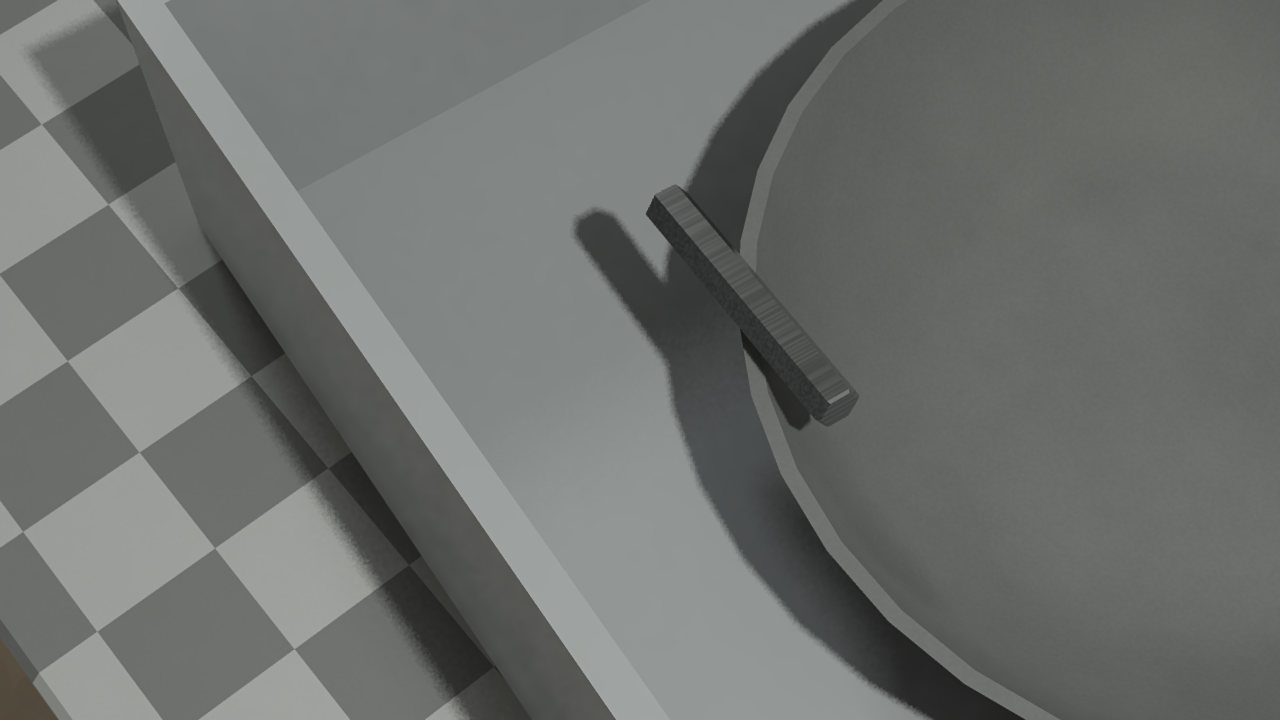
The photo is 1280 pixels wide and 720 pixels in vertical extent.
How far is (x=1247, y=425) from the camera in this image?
0.399 metres

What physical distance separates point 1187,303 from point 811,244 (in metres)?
0.079

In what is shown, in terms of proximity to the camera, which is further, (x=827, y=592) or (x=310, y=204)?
(x=310, y=204)

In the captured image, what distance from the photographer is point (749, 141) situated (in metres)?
0.437

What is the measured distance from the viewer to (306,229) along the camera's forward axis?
34.3cm

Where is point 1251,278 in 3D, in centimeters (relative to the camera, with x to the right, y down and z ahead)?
(12.2, -1.6, 41.5)

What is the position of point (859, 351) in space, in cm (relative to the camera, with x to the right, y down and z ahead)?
(4.2, -0.2, 39.5)

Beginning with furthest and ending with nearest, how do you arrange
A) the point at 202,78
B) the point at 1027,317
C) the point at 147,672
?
the point at 1027,317
the point at 147,672
the point at 202,78

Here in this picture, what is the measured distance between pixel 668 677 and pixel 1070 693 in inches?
2.87

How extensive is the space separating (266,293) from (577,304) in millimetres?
63

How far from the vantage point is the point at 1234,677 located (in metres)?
0.368

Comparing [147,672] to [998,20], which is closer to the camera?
[147,672]

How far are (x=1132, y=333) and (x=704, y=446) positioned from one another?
0.088m

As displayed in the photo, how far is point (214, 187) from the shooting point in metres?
0.382

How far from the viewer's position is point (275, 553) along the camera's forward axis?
0.396 metres

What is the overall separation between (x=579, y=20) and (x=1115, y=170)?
11.7 cm

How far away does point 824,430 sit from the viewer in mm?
377

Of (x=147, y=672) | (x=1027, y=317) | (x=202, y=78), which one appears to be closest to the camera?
(x=202, y=78)

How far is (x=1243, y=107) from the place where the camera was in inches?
16.72

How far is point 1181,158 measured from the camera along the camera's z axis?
0.426m

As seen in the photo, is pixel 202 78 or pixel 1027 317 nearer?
pixel 202 78

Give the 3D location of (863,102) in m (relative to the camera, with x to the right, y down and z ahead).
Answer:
(0.044, -0.050, 0.404)

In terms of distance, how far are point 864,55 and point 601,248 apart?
2.63 inches
